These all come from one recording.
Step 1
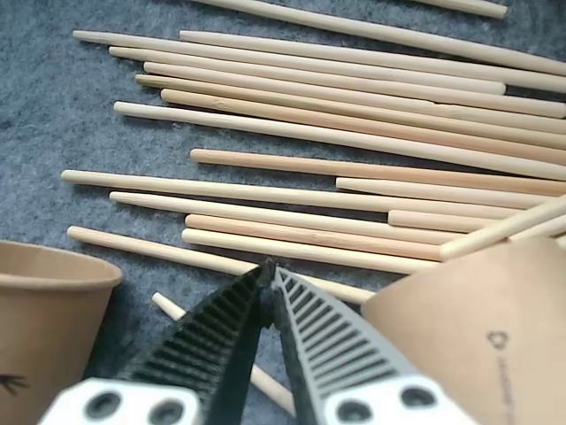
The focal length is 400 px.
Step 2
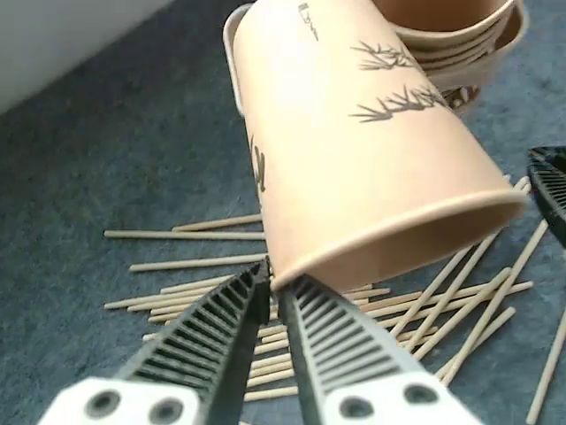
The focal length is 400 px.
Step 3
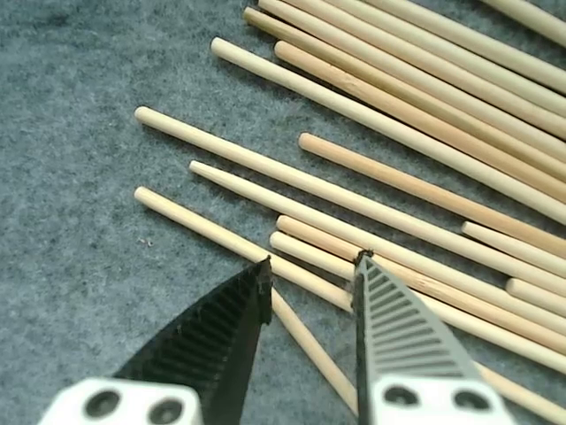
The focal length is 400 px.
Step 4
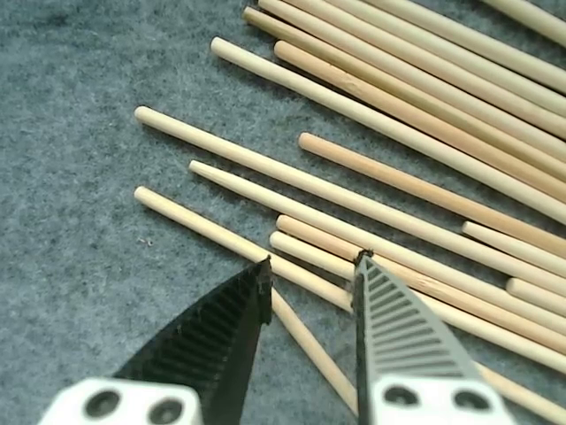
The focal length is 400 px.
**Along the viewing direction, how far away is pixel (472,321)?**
Maybe 12.9cm.

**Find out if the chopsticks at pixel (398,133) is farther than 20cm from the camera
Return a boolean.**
False

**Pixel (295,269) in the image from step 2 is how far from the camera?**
Maybe 10.7cm.

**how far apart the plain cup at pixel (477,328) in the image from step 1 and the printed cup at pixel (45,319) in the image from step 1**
My estimate is 11.3cm.

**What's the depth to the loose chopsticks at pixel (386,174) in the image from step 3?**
13.3cm, roughly.

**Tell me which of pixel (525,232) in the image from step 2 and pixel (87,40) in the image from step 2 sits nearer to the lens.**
The closer one is pixel (525,232) in the image from step 2.

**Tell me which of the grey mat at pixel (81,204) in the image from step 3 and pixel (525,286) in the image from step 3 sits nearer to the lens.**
Pixel (525,286) in the image from step 3, by the look of it.

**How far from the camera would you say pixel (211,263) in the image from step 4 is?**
14.4cm, roughly.

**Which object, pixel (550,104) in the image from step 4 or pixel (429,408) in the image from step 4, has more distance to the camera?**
Pixel (550,104) in the image from step 4.

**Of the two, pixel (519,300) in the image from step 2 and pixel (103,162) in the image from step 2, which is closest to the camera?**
The closer one is pixel (519,300) in the image from step 2.

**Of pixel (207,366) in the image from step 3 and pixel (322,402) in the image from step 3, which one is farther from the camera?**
Pixel (322,402) in the image from step 3 is deeper.

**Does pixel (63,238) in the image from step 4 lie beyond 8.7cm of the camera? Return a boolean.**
True

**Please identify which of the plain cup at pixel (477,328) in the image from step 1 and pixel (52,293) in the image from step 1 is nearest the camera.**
Pretty sure it's the plain cup at pixel (477,328) in the image from step 1.

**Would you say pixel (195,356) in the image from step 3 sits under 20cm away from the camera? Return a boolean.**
True

